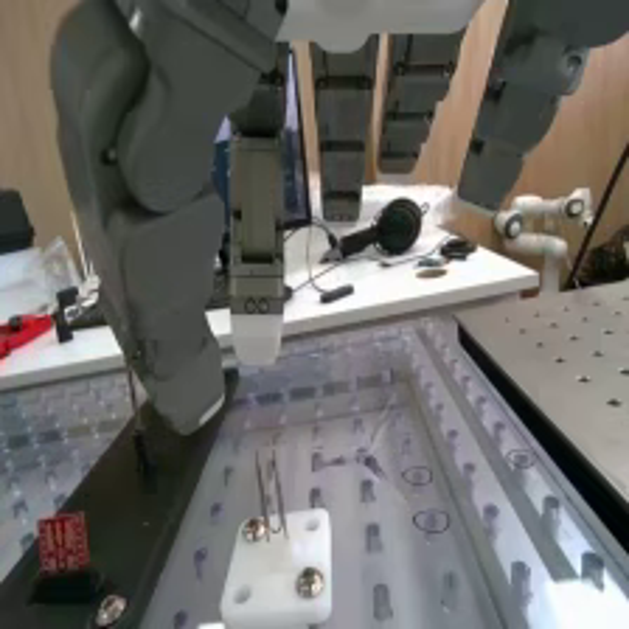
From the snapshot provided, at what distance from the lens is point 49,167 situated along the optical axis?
2.506 metres

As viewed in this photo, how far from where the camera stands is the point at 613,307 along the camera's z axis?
1.012 ft

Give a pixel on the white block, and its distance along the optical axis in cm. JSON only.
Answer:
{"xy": [287, 568], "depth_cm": 14.3}

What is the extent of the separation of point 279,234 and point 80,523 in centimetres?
11.9

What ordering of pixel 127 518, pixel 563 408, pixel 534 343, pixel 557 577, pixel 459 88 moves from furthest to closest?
1. pixel 459 88
2. pixel 534 343
3. pixel 563 408
4. pixel 127 518
5. pixel 557 577

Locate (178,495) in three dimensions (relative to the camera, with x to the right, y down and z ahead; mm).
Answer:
(-70, 68, 190)

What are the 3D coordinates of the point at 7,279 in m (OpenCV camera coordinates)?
(-0.913, -0.074, 1.118)

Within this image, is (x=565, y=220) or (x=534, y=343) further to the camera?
(x=565, y=220)

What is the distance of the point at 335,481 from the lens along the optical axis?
0.191 metres

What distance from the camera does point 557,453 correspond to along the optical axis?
0.197 metres

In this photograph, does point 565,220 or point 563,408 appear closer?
point 563,408

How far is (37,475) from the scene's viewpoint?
243 millimetres

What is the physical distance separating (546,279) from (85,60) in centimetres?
273.9

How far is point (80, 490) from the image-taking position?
8.14 inches

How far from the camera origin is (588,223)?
2298 mm

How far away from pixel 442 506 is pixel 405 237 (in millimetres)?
782

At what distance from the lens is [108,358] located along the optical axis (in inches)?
25.95

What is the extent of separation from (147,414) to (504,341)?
0.265 m
